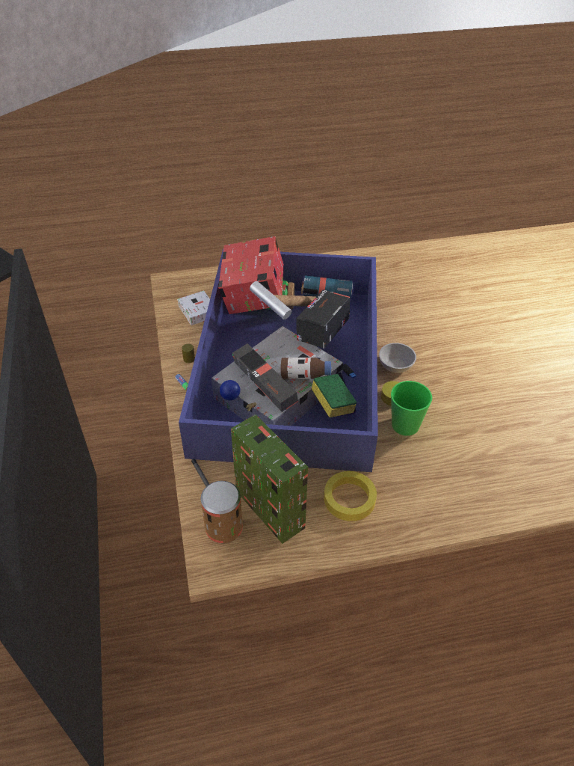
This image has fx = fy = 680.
Pixel <408, 383> — depth?
a) 2 feet
b) 5 feet
Answer: b
The bowl at <397, 357> — depth?
a) 5 feet
b) 3 feet
Answer: a
The can at <222, 512> — depth?
a) 2 feet
b) 4 feet
Answer: b
The box at <265, 378> — depth?
a) 20 feet
b) 10 feet
c) 5 feet
Answer: c
Pixel <298, 442> — depth?
a) 5 feet
b) 8 feet
Answer: a
